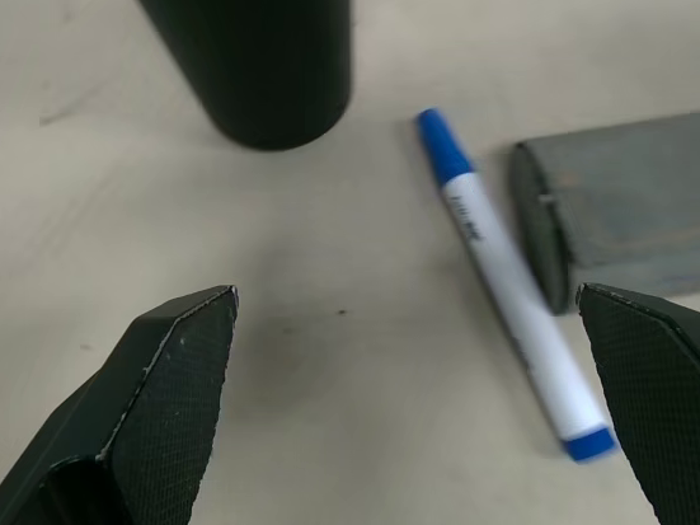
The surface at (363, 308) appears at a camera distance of 16.1 cm.
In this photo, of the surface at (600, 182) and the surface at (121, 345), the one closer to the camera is the surface at (121, 345).
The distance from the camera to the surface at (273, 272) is 16.6 cm.
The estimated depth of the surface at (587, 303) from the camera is 9.7 cm.
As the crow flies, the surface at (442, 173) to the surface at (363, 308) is 5.6 cm.
